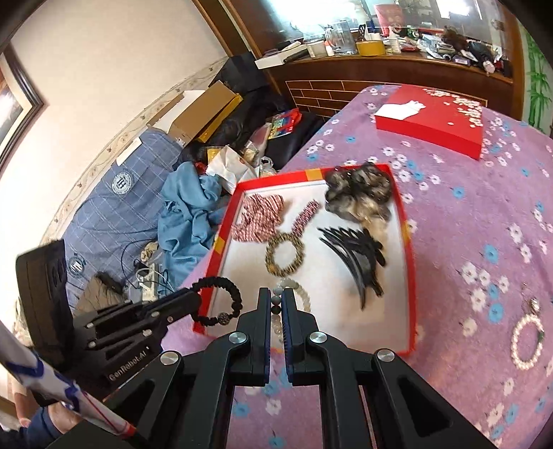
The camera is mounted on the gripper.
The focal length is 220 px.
So which is further, pixel (166, 84) or pixel (430, 214)? Tell me briefly. Probably pixel (166, 84).
Pixel (440, 321) and pixel (201, 232): how much farther off is the second one, in millimetres? Tell me briefly. Around 689mm deeper.
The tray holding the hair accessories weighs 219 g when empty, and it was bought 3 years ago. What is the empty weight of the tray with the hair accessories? 219 g
I want to know how far pixel (369, 344) is from the camera. Measure in millimetres. Tell me briefly. Roughly 189mm from the viewpoint.
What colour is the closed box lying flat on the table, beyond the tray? The box is red.
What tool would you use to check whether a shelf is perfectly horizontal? A spirit level
i need the depth for the red-rimmed white tray @ (407, 255)
Measure in millimetres. Tell me briefly. 218mm, roughly.
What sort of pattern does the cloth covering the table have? It has a pattern of small pale and blue flowers.
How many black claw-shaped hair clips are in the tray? One
